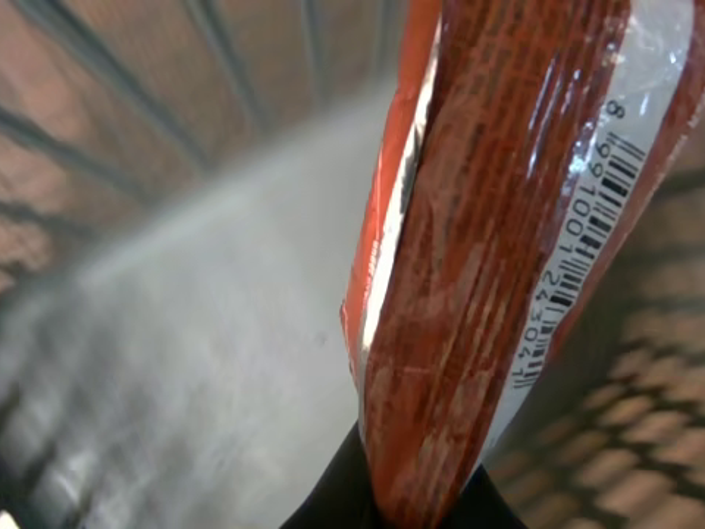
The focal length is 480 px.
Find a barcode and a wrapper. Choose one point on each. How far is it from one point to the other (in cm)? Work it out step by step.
Barcode: pixel (608, 178), depth ≈ 6.3 cm
Wrapper: pixel (557, 90), depth ≈ 5.8 cm
Gap in the image plane ≈ 1.3 cm
Depth gap = 6.3 − 5.8 = 0.5 cm
Distance = √(gap in the image plane² + depth gap²) = √(1.3² + 0.5²) = 1.4 cm
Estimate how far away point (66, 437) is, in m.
0.267
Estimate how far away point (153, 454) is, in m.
0.274
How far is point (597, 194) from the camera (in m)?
0.062
